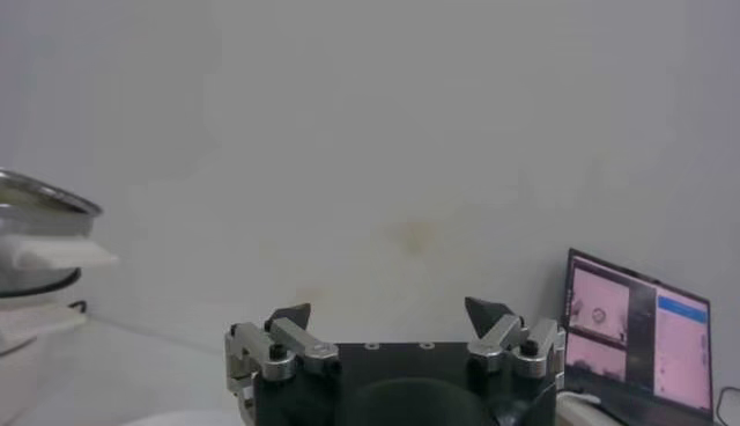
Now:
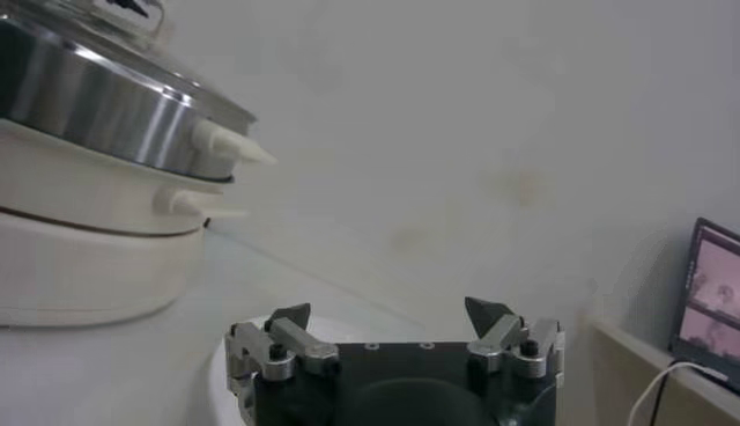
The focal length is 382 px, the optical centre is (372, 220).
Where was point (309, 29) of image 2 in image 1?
[187, 99]
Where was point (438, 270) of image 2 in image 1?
[341, 326]
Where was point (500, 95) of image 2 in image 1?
[381, 151]
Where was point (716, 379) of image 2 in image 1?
[591, 402]
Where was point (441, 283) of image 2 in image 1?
[345, 339]
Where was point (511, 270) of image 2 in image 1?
[412, 317]
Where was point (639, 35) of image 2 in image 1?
[498, 91]
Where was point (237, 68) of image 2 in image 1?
[112, 142]
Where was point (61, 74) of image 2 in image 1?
out of view
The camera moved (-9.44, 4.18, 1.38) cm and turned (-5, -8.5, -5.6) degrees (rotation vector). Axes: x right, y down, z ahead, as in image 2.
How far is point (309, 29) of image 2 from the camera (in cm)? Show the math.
In image 1: (187, 99)
Lens distortion: small
Without the rotation = (187, 99) rotated by (5, 8.5, 5.6) degrees = (262, 55)
Disparity in x = 262 - 309 = -47 px
Pixels from centre = 262 - 372 = -110 px
Depth = (focal length * move right - pixels from centre * move ahead) / disparity = (382 * (-9.44) - (-110) * 1.38) / (-47) = (-3606.08 - (-151.8)) / (-47) = -3454.28 / (-47) = 73.5 cm
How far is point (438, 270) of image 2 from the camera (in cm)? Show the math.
In image 1: (341, 326)
Lens distortion: small
Without the rotation = (341, 326) rotated by (5, 8.5, 5.6) degrees = (389, 290)
Disparity in x = 389 - 438 = -49 px
Pixels from centre = 389 - 372 = 17 px
Depth = (focal length * move right - pixels from centre * move ahead) / disparity = (382 * (-9.44) - 17 * 1.38) / (-49) = (-3606.08 - 23.46) / (-49) = -3629.54 / (-49) = 74.1 cm
